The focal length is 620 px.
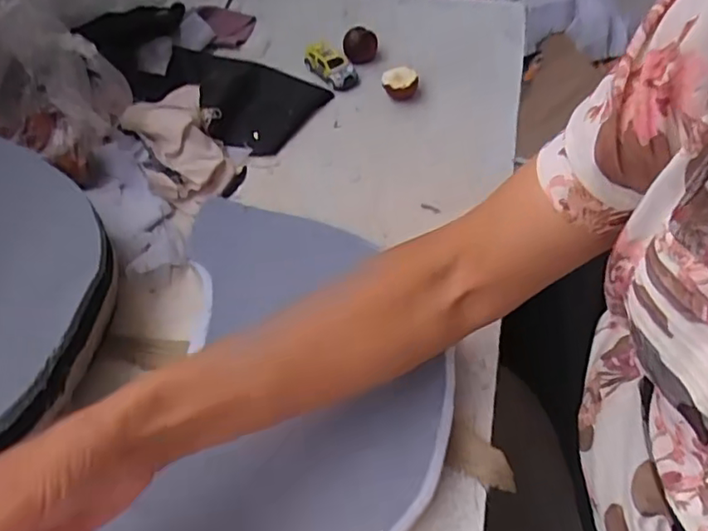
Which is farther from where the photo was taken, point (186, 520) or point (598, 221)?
point (186, 520)

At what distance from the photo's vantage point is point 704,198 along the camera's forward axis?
0.248 metres

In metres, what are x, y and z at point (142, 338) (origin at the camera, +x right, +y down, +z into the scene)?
(-0.163, 0.057, 0.483)

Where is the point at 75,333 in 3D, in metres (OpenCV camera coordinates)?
(-0.186, 0.045, 0.419)

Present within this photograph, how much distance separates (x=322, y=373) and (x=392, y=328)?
1.88 inches

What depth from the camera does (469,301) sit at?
364mm

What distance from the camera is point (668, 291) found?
0.274 m

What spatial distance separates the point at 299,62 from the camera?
2.111ft

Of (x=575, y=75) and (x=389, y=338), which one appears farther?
(x=575, y=75)

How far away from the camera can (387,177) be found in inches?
21.97

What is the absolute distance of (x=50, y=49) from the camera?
529 mm

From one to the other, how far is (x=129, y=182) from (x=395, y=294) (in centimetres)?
31.9

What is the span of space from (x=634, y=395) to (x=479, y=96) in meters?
0.319

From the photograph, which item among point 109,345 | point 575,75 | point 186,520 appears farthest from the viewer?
point 575,75

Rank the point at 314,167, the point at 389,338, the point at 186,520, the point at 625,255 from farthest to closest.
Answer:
the point at 314,167 → the point at 186,520 → the point at 389,338 → the point at 625,255

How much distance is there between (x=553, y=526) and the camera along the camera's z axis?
0.861 m

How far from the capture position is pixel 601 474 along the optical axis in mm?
438

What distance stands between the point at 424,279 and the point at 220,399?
131 millimetres

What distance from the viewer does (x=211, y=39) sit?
671 millimetres

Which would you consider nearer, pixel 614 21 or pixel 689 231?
pixel 689 231

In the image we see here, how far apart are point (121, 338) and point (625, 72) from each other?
392 mm

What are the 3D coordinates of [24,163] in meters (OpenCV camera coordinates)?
(-0.256, -0.080, 0.492)

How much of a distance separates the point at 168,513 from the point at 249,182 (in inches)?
11.24
